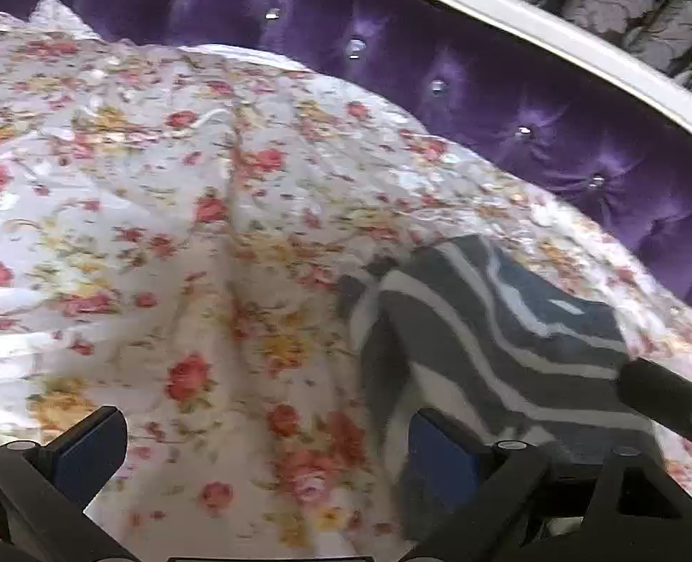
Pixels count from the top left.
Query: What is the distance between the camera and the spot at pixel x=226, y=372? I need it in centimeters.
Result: 21.6 cm.
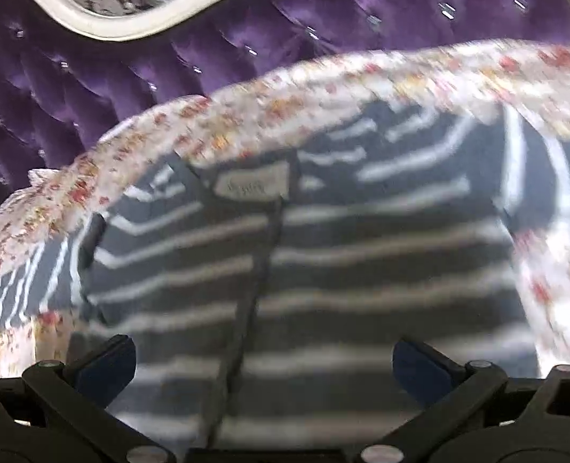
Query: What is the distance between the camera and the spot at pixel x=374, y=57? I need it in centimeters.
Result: 46.7 cm.
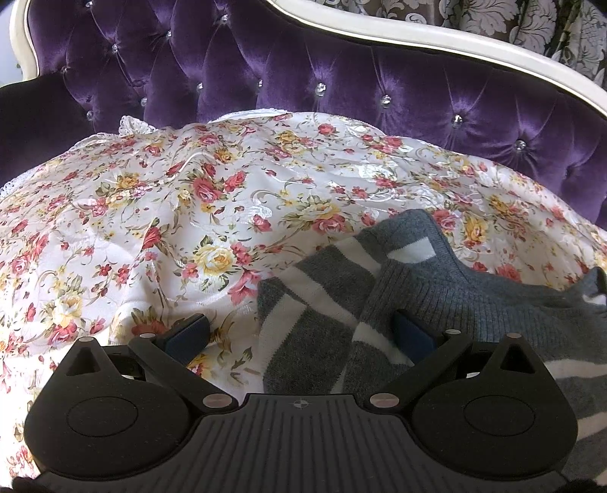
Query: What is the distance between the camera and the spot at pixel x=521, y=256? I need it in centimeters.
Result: 18.5 cm.
